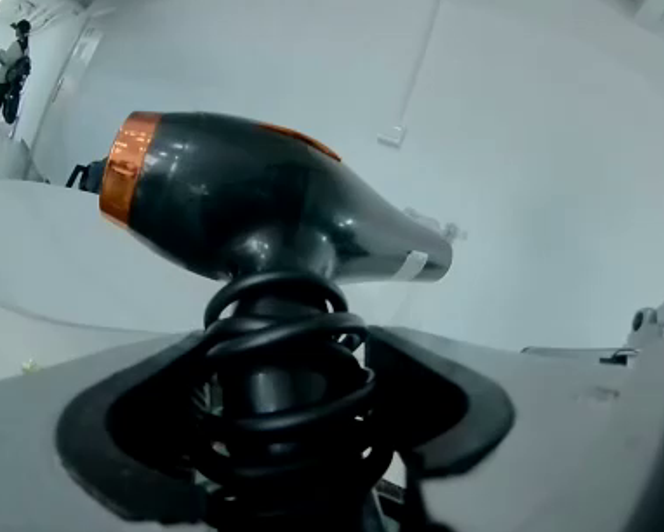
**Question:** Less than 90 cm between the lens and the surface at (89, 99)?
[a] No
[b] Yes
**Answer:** [a] No

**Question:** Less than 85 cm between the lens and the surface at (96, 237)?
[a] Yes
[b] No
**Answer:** [a] Yes

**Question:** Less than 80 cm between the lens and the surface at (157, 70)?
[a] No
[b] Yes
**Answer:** [a] No

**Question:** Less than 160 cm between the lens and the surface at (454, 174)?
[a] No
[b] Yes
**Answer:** [b] Yes

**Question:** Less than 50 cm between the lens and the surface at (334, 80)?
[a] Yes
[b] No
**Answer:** [b] No

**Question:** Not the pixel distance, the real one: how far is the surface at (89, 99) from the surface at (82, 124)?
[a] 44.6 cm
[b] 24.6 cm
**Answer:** [b] 24.6 cm

